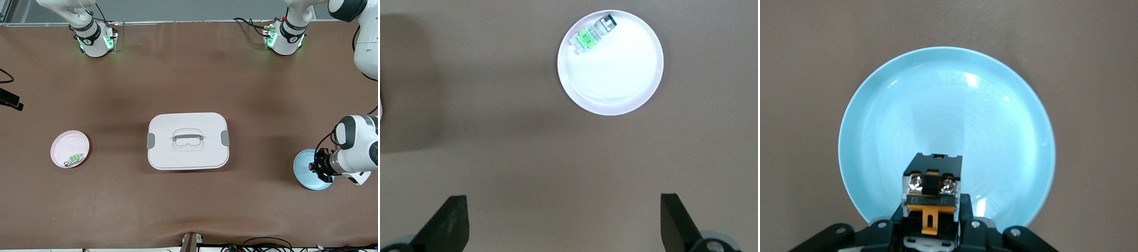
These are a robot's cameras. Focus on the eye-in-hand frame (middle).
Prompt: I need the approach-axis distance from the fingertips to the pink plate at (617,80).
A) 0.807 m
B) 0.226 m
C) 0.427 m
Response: C)

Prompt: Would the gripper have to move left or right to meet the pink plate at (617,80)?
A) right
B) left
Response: A)

